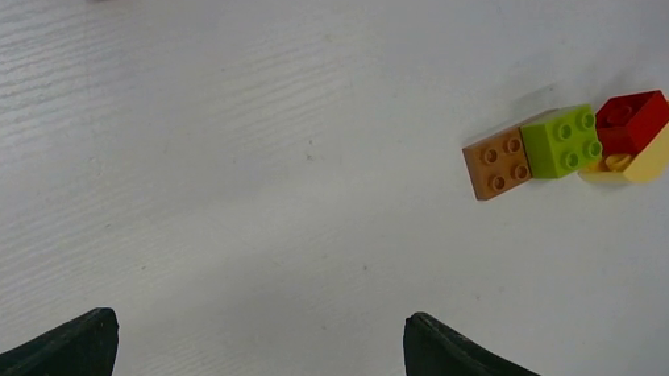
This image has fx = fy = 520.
Width of the brown brick at (498, 165) please. Maybe 0.035 metres.
Distance of the brown brick at (498, 165) relative to the bare white table at (254, 268)? The distance is about 0.150 metres.
